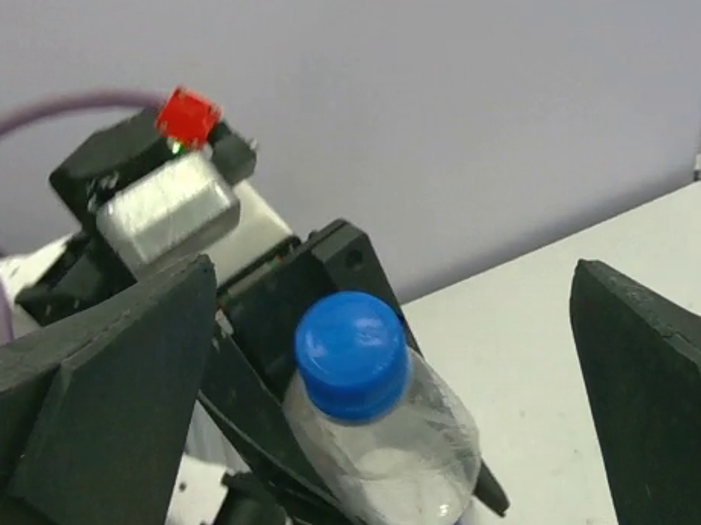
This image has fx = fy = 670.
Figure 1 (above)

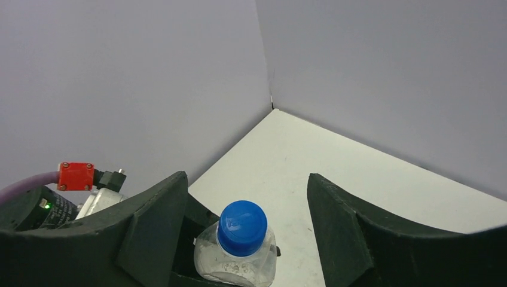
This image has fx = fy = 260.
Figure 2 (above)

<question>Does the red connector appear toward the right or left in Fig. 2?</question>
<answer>left</answer>
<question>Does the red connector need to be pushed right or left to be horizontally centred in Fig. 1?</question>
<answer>right</answer>
